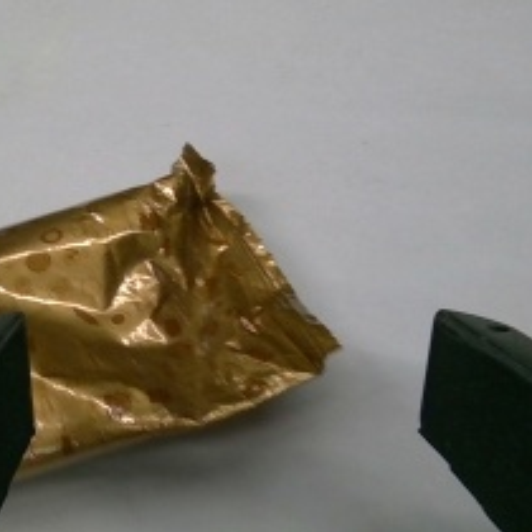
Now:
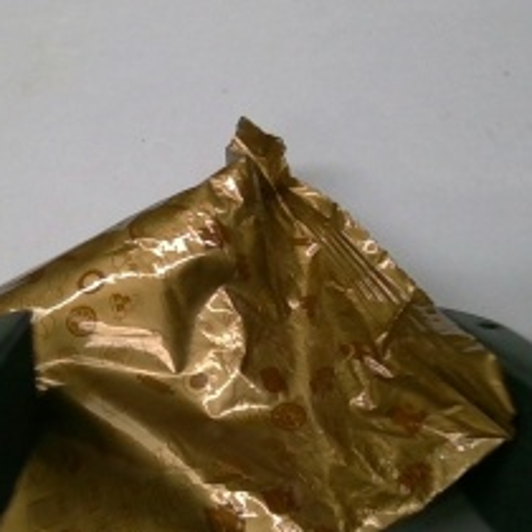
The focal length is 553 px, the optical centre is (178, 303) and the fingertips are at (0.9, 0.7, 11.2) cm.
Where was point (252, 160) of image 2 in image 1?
[189, 176]
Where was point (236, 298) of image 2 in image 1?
[157, 269]
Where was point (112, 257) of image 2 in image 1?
[71, 222]
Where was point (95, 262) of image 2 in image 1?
[57, 223]
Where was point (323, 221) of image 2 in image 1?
[232, 228]
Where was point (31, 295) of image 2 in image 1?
[3, 240]
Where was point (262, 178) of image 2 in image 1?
[194, 190]
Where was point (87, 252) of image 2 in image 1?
[52, 218]
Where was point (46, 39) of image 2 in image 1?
[27, 63]
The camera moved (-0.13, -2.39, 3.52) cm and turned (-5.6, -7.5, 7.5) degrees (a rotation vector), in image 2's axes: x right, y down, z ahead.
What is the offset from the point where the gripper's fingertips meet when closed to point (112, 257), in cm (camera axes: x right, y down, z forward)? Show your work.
Match in image 1: (71, 222)
Lens distortion: small
With the camera's turn undone = (71, 222) rotated by (5.6, 7.5, -7.5) degrees = (130, 178)
Shift in y = 178 - 257 = -79 px
Pixels from centre = 178 - 303 = -125 px
Depth = (focal length · move down - pixels from centre · move ahead) / shift = (553 · (-2.39) - (-125) · 3.52) / (-79) = (-1321.67 - (-440)) / (-79) = -881.67 / (-79) = 11.2 cm
Right of the camera = (x - centre x) · depth / focal length = (112 - 178) · 11.2 / 553 = -1.3 cm
Down from the camera = (y - centre y) · depth / focal length = (257 - 303) · 11.2 / 553 = -0.9 cm
From the fingertips = (right, down, depth) - fingertips = (-1.3, -0.9, 11.2) - (0.9, 0.7, 11.2) = (-2.2, -1.6, 0.0) cm
If I closed now, would that point be between the fingertips? maybe
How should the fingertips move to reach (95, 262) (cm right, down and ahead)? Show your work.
Match in image 1: (57, 223)
Lens distortion: small
With the camera's turn undone = (57, 223) rotated by (5.6, 7.5, -7.5) degrees = (117, 181)
Shift in y = 181 - 262 = -81 px
Pixels from centre = 181 - 303 = -122 px
Depth = (focal length · move down - pixels from centre · move ahead) / shift = (553 · (-2.39) - (-122) · 3.52) / (-81) = (-1321.67 - (-429.44)) / (-81) = -892.23 / (-81) = 11.0 cm
Right of the camera = (x - centre x) · depth / focal length = (95 - 178) · 11.0 / 553 = -1.7 cm
Down from the camera = (y - centre y) · depth / focal length = (262 - 303) · 11.0 / 553 = -0.8 cm
From the fingertips = (right, down, depth) - fingertips = (-1.7, -0.8, 11.0) - (0.9, 0.7, 11.2) = (-2.6, -1.5, -0.2) cm
If I closed now, would that point be between the fingertips? maybe
